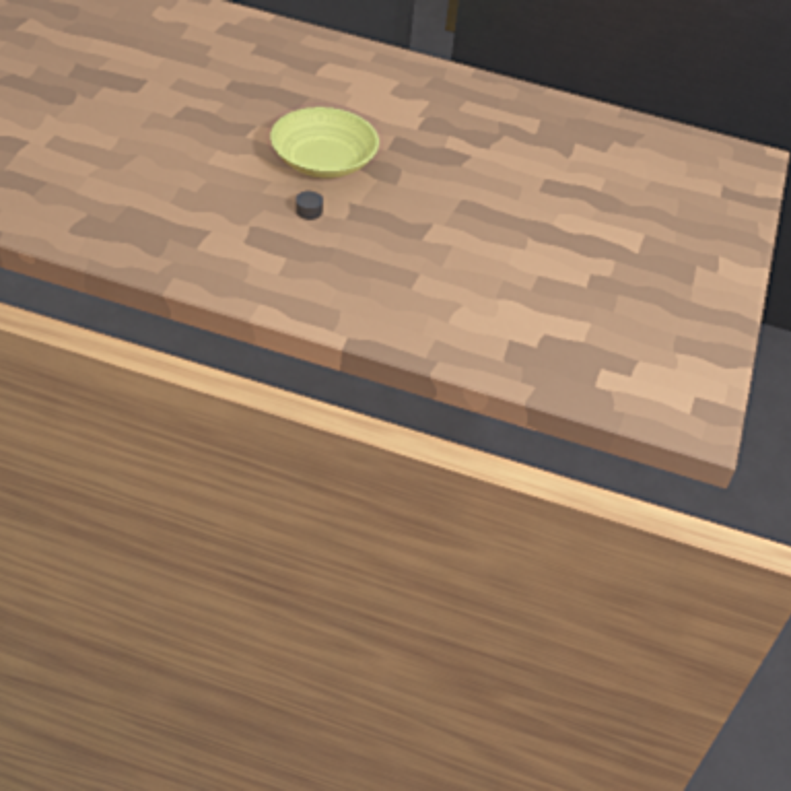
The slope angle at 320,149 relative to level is 2 deg.
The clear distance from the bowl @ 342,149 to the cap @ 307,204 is 2.1cm.
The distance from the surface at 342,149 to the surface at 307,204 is 11.7cm.
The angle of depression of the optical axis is 47 deg.
